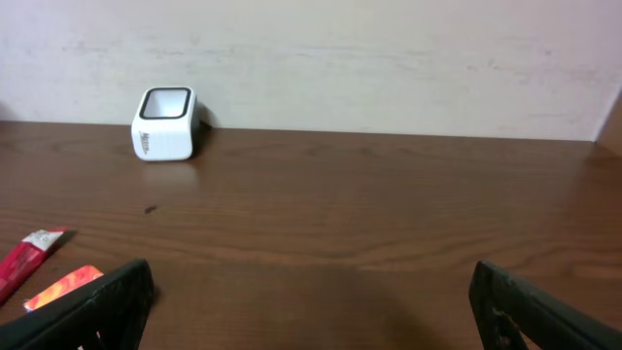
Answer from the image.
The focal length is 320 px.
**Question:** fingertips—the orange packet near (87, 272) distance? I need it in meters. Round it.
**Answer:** 0.26 metres

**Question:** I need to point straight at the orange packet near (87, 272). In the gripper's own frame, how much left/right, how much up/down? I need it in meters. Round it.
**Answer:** left: 0.19 metres, down: 0.12 metres

